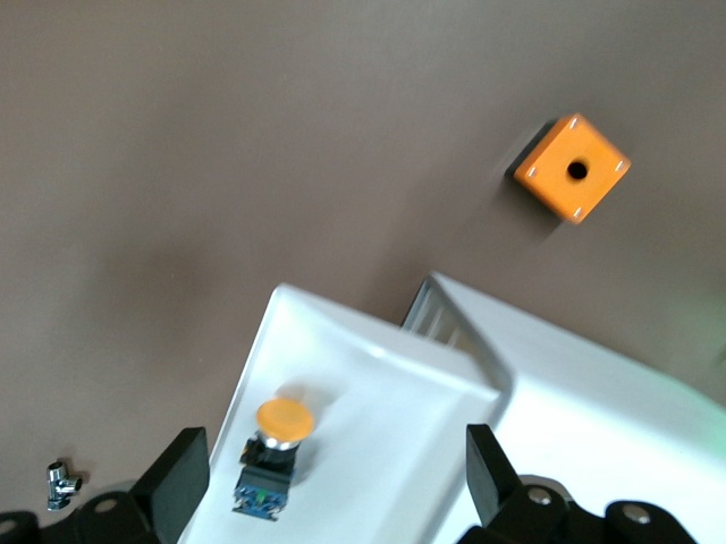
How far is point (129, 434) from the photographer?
0.56 m

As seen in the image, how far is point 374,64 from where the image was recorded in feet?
1.49

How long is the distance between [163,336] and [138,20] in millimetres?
345

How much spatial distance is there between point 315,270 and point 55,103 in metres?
0.33

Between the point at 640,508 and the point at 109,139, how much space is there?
1.778 feet

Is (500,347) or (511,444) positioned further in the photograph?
(500,347)

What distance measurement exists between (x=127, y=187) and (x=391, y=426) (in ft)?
1.29

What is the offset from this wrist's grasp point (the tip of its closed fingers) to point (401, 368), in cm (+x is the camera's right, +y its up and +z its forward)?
(3.3, 0.0, 11.3)

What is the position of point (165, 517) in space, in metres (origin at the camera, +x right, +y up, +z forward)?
(-0.054, -0.066, 0.118)

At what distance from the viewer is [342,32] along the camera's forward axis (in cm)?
44.7

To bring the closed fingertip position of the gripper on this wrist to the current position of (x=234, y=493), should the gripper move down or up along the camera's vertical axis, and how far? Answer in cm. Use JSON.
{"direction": "down", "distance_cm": 8.4}

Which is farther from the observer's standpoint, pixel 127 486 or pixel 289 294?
pixel 127 486

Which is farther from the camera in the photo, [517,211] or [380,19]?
[517,211]

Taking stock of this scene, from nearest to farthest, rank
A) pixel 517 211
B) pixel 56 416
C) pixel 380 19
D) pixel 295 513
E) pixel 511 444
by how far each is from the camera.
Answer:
pixel 511 444 → pixel 295 513 → pixel 380 19 → pixel 517 211 → pixel 56 416

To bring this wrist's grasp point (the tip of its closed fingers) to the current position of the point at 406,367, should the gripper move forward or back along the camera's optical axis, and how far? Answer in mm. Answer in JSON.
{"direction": "forward", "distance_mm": 102}

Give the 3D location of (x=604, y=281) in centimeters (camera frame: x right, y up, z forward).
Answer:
(28.4, -0.9, 52.0)

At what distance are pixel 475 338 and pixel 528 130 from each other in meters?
0.27

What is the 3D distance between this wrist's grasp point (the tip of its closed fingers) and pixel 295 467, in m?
0.17

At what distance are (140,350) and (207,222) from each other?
0.18 metres

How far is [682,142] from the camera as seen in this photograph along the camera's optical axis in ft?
1.57

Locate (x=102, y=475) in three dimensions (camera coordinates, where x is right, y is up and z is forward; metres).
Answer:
(-0.350, -0.269, 0.579)

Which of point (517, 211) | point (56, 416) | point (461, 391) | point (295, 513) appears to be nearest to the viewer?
point (461, 391)

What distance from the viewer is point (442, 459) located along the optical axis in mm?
301

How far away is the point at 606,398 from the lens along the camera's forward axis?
0.982 ft

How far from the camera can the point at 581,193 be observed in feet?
1.41

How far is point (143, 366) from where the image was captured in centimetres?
54.0

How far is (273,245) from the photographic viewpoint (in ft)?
1.66
